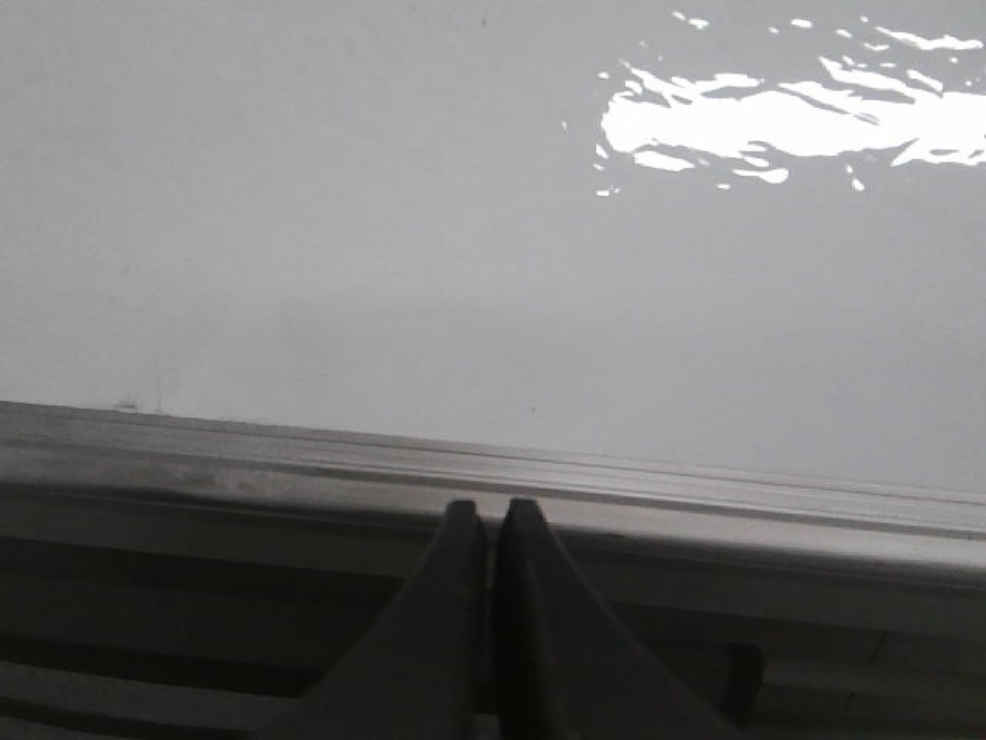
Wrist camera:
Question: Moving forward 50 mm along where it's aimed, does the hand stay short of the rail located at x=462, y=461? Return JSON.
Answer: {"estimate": true}

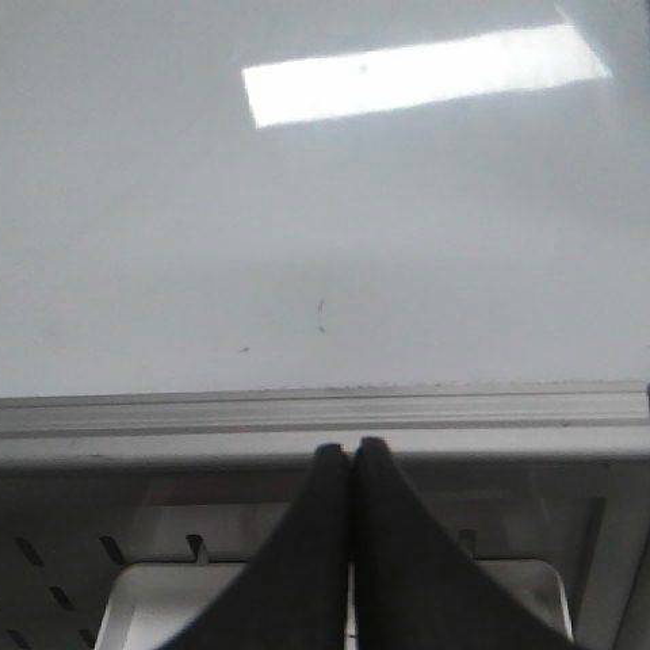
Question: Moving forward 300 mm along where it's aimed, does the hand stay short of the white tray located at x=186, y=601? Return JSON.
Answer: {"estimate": false}

